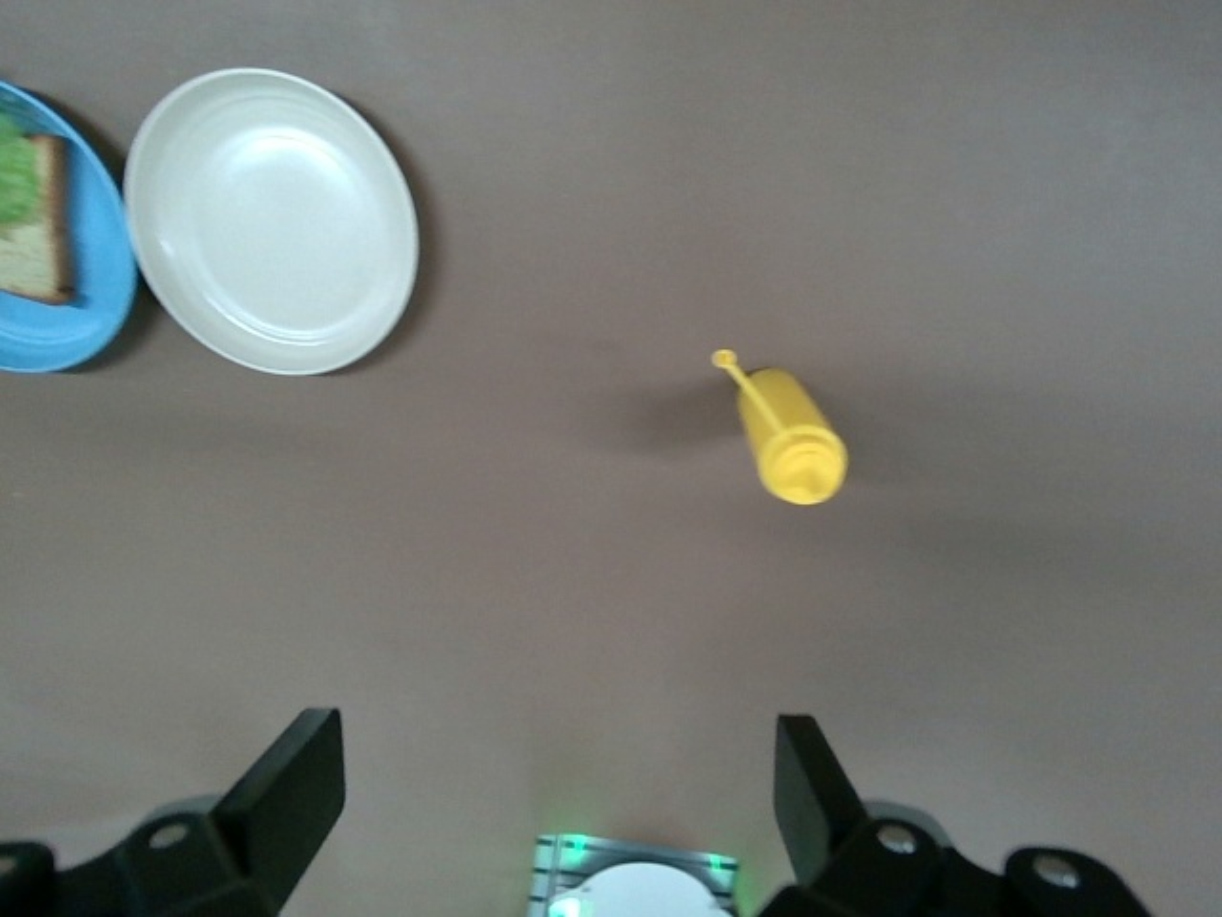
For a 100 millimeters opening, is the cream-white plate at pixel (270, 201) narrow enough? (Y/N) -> N.
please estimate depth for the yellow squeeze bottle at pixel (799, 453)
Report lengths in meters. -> Approximately 0.410 meters.
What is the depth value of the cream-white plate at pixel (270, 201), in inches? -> It's about 20.0 inches away.
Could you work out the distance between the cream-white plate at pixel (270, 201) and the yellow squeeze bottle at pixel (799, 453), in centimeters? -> Estimated: 39.6 centimeters.
